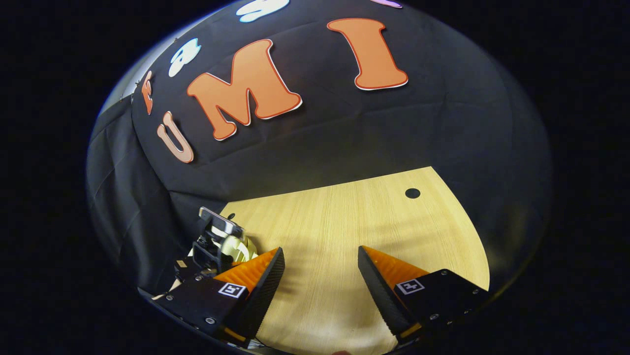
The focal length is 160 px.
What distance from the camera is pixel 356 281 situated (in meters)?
0.299

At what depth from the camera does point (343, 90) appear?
357 millimetres

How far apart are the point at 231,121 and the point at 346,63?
0.401 meters

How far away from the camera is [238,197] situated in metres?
0.745

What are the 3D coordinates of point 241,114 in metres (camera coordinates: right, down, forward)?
(-0.231, -0.239, 0.411)

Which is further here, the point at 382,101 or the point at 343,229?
the point at 343,229

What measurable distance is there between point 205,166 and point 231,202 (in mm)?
311

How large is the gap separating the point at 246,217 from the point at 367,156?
1.934 ft

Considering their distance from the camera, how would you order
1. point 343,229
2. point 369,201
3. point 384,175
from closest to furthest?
point 343,229, point 369,201, point 384,175

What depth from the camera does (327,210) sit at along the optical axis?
0.548 meters

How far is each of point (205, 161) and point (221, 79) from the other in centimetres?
41.6

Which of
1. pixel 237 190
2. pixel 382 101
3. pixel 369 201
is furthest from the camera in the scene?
pixel 237 190

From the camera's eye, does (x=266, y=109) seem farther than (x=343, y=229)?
No

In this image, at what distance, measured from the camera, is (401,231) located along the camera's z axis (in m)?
0.371

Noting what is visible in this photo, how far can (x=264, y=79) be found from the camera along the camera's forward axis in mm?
331

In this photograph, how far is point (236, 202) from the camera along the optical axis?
795 mm

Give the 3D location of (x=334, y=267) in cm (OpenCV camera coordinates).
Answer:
(5.0, 25.3, 35.4)

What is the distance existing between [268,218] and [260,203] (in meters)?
0.144

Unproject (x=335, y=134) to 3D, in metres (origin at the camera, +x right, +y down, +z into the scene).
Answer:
(0.062, -0.166, 0.464)

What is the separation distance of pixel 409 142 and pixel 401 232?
333mm

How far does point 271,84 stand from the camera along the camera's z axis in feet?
1.128

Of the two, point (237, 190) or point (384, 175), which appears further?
point (237, 190)

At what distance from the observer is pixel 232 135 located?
0.474 metres
